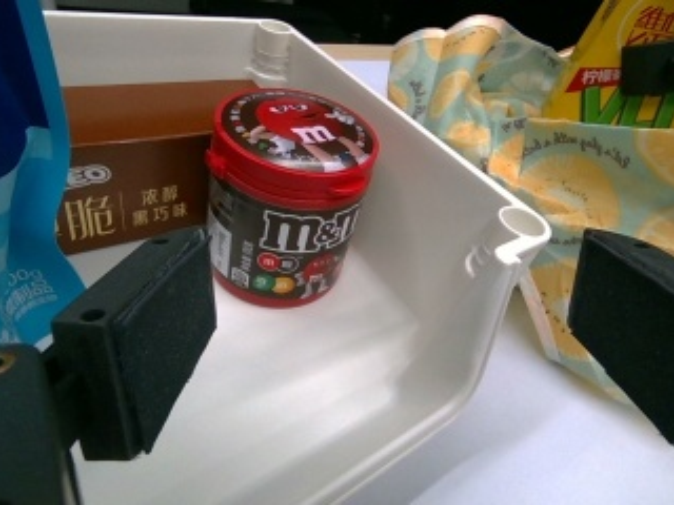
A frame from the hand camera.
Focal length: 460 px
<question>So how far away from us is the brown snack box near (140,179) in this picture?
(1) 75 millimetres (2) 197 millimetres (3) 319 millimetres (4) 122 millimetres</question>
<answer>(2) 197 millimetres</answer>
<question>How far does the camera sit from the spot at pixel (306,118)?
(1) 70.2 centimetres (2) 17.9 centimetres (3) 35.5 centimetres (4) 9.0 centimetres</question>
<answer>(2) 17.9 centimetres</answer>
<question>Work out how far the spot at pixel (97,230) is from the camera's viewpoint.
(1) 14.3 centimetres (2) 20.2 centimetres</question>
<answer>(2) 20.2 centimetres</answer>
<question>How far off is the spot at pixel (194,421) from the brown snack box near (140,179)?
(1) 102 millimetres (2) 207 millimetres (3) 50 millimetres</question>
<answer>(1) 102 millimetres</answer>
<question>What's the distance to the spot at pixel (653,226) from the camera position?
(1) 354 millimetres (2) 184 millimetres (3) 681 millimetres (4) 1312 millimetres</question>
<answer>(2) 184 millimetres</answer>
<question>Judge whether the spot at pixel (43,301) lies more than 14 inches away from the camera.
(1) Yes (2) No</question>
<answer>(2) No</answer>
